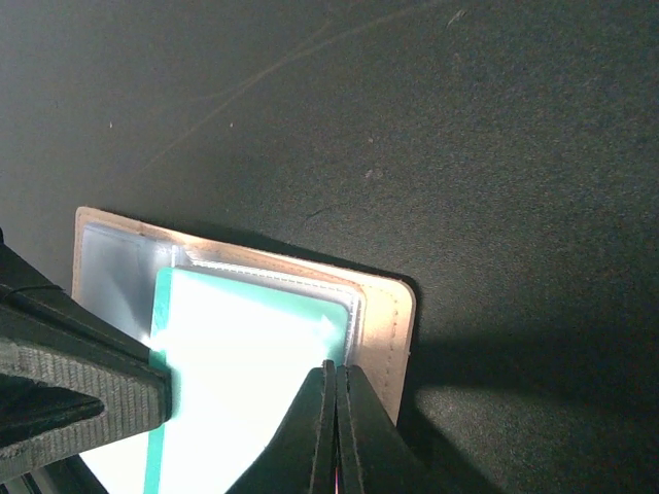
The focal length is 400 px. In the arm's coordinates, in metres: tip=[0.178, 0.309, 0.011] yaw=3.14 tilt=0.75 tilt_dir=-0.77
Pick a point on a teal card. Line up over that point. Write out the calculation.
Teal card: pixel (239, 344)
Going straight down, the gripper lands at: (350, 382)
Gap right in the image ≈ -0.025 m
Gap up in the image ≈ 0.009 m
Image right, in the arm's axes = (cos(yaw), sin(yaw)) = (cos(3.14), sin(3.14)) = (-1.000, 0.002)
Image up, in the arm's axes = (-sin(yaw), cos(yaw)) = (-0.002, -1.000)
Move = gap right × image right + gap up × image up = -0.025 × (-1.000, 0.002) + 0.009 × (-0.002, -1.000) = (0.025, -0.009) m
New position = tip + move = (0.178, 0.309) + (0.025, -0.009) = (0.203, 0.300) m
Distance to move = √(0.025² + (-0.009)²) = 0.027 m
Lined up already (within 0.02 m)? 0.027 ≥ 0.02, so no
